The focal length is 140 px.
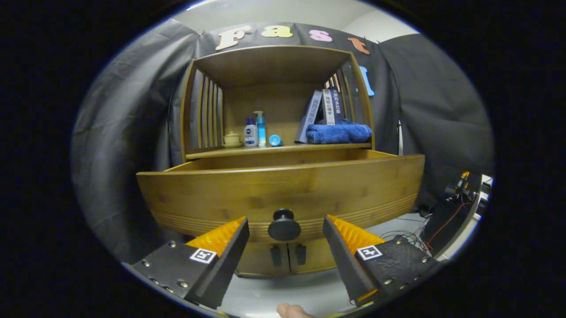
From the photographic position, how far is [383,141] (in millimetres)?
854

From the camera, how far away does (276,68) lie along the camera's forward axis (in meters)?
0.519

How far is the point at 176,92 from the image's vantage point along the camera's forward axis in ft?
1.933

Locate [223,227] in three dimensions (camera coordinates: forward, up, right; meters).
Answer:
(0.115, -0.067, -0.059)

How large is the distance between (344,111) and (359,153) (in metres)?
0.253

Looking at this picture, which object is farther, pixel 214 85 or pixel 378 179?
pixel 214 85

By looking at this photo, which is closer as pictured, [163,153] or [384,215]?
[384,215]

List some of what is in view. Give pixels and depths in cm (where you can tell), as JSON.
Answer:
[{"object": "tabletop", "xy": [247, 151]}, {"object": "dark round knob", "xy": [284, 225]}, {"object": "wooden cabinet", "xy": [274, 88], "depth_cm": 63.0}, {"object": "drawer", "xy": [283, 194], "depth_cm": 16.1}]

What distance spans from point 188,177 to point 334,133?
34.2 cm

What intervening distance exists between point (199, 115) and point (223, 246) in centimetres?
50.6

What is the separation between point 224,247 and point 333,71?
785 millimetres

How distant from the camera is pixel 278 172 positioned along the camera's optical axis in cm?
15.6

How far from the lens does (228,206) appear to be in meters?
0.160

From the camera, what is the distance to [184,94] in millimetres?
302

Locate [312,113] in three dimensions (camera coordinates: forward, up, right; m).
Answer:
(0.499, 0.217, 0.097)

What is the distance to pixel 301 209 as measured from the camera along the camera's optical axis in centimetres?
16.6

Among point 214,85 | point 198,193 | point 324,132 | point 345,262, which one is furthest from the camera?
point 214,85

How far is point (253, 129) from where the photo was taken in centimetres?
56.8
